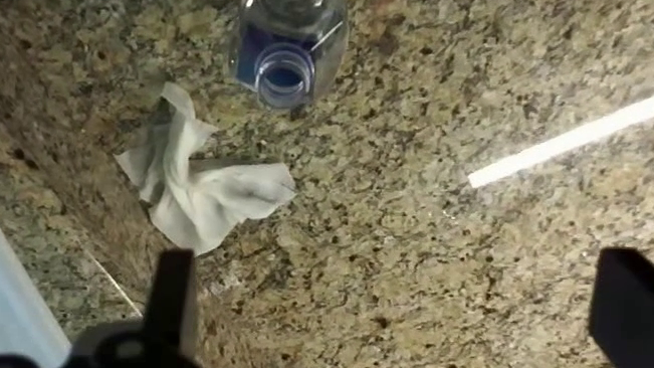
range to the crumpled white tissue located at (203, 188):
598 millimeters.
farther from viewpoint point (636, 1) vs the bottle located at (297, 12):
Point (636, 1).
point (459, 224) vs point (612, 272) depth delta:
488 millimeters.
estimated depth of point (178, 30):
544 millimeters.
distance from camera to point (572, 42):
559 millimeters.
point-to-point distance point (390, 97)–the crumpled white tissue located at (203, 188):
167 millimeters.
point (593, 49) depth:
562 millimeters.
